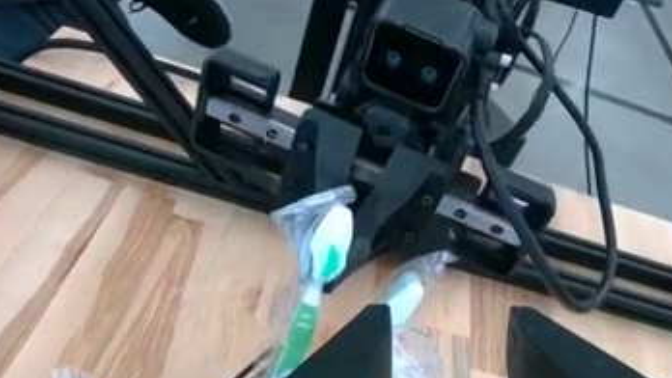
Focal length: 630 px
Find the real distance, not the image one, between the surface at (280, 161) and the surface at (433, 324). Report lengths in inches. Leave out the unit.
9.6
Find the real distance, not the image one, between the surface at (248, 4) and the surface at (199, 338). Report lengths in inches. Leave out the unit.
89.9
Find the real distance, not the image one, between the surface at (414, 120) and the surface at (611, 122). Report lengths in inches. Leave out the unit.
109.3
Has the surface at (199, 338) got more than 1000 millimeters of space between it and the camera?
No.
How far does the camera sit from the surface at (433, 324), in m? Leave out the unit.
0.508
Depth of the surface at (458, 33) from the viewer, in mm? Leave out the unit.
284
